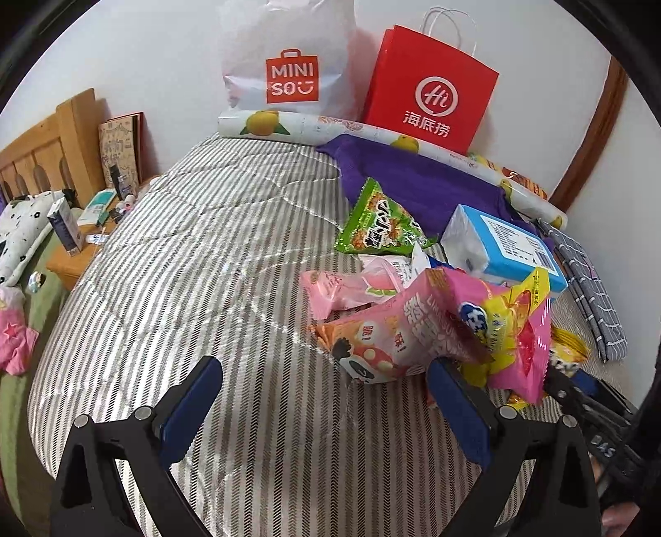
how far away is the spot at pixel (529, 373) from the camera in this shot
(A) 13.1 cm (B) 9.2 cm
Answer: A
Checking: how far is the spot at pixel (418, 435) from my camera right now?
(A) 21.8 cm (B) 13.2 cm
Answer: B
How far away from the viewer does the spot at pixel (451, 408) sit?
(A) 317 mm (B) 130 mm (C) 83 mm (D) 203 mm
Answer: C
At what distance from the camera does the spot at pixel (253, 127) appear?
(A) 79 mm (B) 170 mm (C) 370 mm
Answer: C
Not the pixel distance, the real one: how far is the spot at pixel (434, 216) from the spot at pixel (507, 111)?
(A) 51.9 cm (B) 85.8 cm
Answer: A
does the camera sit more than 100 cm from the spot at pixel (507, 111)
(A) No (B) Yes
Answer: A
